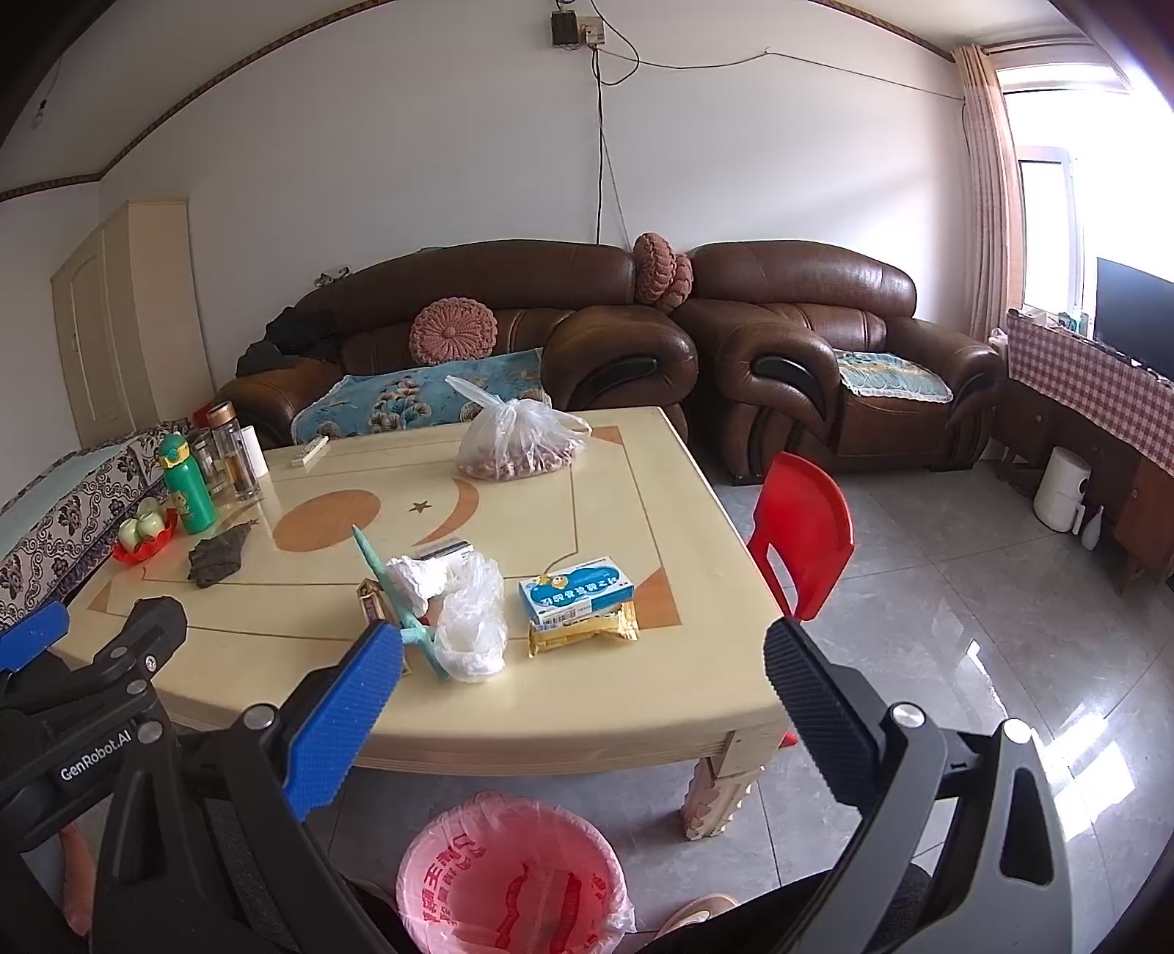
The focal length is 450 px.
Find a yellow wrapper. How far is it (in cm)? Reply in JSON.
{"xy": [621, 624], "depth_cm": 43.0}
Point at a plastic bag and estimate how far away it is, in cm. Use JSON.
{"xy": [515, 439], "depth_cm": 74.9}
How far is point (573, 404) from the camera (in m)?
1.41
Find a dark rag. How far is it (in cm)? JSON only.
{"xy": [213, 558], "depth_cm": 53.7}
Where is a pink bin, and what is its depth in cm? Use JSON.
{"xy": [503, 872], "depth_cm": 49.2}
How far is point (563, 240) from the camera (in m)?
1.93
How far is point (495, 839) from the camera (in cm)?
46.5
